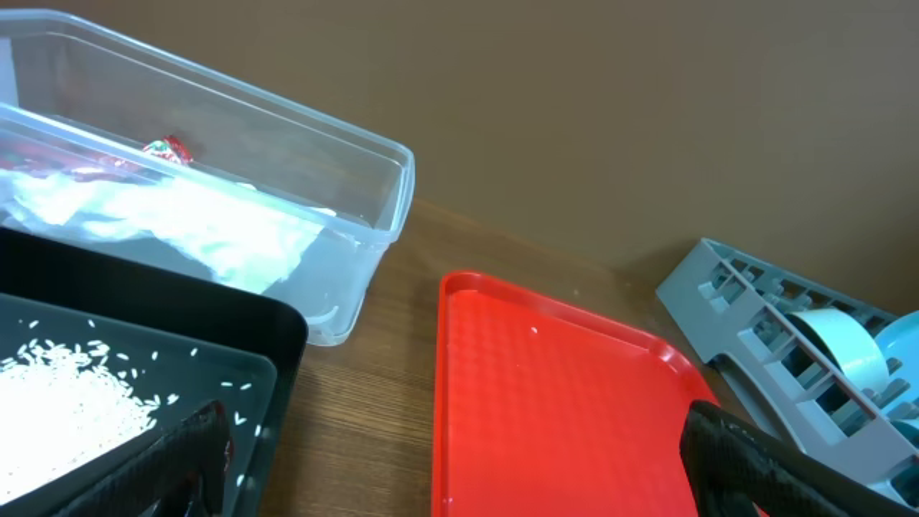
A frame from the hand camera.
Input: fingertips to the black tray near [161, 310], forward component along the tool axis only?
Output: about 169 mm
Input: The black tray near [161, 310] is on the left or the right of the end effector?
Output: left
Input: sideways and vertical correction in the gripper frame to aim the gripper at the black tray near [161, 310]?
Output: left: 183 mm; down: 80 mm
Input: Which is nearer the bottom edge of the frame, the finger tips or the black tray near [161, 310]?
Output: the finger tips
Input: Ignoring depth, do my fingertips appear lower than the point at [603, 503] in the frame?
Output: no
